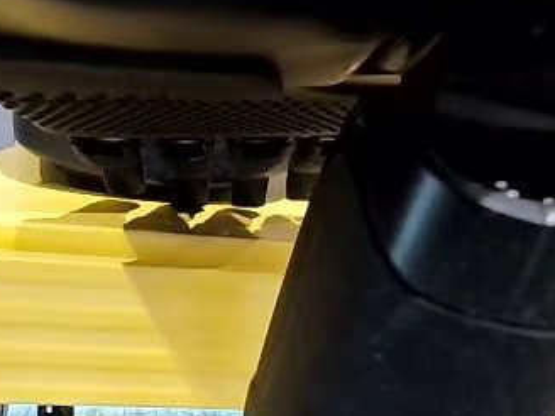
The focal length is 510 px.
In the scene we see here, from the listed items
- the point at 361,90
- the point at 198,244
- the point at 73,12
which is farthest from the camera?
the point at 198,244

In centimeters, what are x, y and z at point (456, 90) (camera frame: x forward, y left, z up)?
(6.4, -2.1, 1.4)

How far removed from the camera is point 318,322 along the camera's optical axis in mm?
72

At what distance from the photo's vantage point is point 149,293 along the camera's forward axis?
0.443 ft

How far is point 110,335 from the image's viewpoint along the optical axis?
140 mm

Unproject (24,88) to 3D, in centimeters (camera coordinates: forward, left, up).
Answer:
(6.4, 3.3, 1.5)

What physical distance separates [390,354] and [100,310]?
9.7 centimetres

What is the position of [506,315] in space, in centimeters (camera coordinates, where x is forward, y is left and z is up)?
(6.3, -2.7, -1.3)

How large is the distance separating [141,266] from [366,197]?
8.5 cm

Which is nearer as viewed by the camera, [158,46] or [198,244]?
[158,46]

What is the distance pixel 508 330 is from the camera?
2.48 inches

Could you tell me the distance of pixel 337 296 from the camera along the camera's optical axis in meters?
0.069

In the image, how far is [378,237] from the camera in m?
0.065

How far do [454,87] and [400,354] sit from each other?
0.033m

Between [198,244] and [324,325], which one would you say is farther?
[198,244]

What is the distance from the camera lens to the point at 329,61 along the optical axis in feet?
0.206

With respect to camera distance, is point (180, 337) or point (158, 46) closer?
point (158, 46)

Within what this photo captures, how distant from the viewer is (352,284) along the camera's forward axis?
0.221 ft

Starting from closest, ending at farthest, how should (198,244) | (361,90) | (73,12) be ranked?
(73,12)
(361,90)
(198,244)

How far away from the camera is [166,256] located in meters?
0.136

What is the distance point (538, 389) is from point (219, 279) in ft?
0.273
